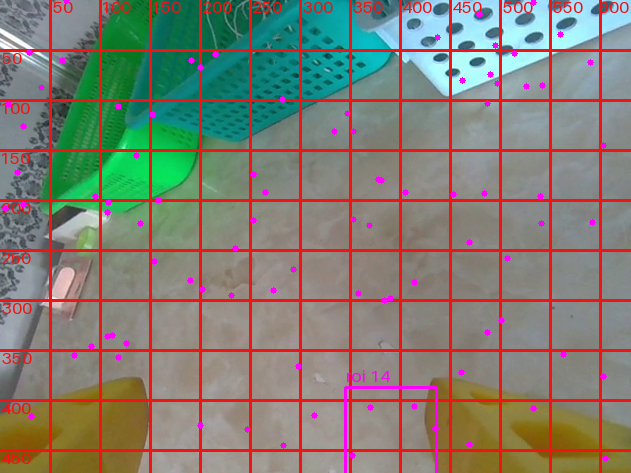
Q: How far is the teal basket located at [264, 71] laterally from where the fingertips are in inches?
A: Left: 0.6 inches
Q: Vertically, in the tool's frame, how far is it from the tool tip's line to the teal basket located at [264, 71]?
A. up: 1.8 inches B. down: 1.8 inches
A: A.
